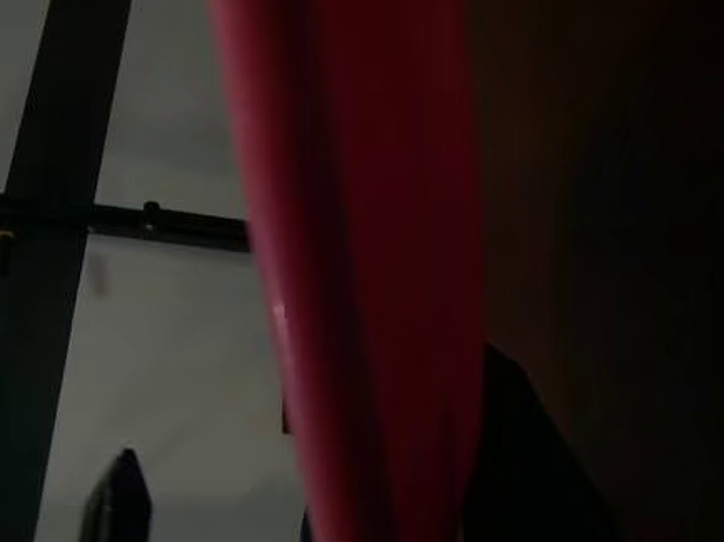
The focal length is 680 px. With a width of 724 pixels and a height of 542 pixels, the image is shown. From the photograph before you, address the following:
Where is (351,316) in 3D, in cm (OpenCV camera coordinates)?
(-0.1, 0.4, 6.1)

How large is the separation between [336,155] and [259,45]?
1.1 centimetres

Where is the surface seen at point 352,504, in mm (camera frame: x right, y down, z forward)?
(-1, 22, 64)

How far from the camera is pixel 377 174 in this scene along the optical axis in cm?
6.5

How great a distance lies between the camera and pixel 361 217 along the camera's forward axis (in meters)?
0.062

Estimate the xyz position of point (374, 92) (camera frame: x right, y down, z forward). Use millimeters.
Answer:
(1, -17, 65)

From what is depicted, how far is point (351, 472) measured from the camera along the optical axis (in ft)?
0.209

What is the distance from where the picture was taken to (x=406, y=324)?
0.230 ft

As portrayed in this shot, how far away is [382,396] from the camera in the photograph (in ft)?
0.211

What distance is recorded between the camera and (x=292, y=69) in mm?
57

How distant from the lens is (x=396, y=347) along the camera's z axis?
68 mm

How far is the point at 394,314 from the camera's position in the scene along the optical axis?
6.8 cm

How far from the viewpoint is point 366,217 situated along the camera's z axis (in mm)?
62
